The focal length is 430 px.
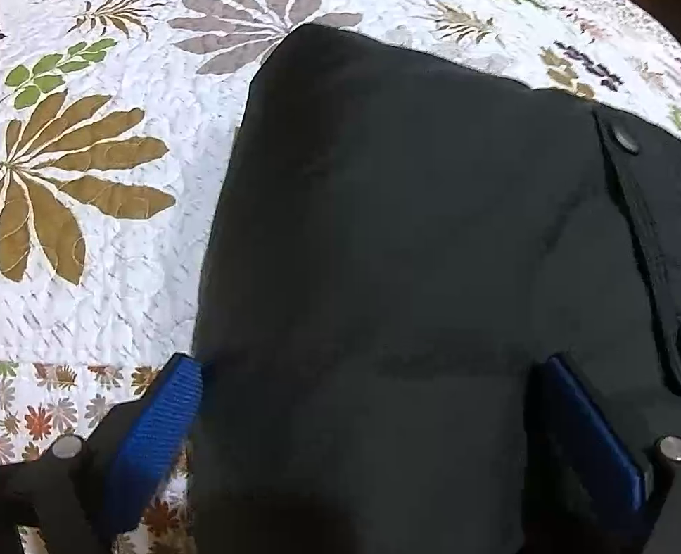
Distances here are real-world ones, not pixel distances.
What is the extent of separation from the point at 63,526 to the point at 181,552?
0.284 feet

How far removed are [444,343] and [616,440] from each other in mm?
48

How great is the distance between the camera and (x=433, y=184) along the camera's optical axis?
4.77 inches

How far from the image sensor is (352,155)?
12.4cm

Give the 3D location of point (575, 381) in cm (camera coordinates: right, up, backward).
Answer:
(5.5, -2.6, -9.0)

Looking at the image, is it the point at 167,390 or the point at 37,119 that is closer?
the point at 167,390

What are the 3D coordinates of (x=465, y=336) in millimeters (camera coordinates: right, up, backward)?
(31, -15, -106)

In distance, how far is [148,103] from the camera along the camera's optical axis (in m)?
0.23

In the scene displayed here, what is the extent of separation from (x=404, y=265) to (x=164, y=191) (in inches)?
5.45

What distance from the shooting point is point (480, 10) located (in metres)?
0.38

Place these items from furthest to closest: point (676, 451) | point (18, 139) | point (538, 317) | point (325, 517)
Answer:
point (18, 139) > point (538, 317) > point (325, 517) > point (676, 451)

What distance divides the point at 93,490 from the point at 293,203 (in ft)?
0.30

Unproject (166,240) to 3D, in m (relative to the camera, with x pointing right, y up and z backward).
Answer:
(-0.075, 0.015, -0.176)

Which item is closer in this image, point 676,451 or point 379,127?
point 676,451

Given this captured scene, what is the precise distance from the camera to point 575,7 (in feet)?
1.52

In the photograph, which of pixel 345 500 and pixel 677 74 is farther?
pixel 677 74

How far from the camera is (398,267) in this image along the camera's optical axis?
0.11 m

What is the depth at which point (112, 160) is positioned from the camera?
20.2 cm

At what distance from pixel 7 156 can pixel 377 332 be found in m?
0.23

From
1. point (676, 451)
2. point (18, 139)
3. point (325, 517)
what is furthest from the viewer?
point (18, 139)

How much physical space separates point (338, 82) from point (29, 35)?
0.30m

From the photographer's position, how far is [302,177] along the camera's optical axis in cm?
12.5

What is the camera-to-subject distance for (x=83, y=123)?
21.0cm
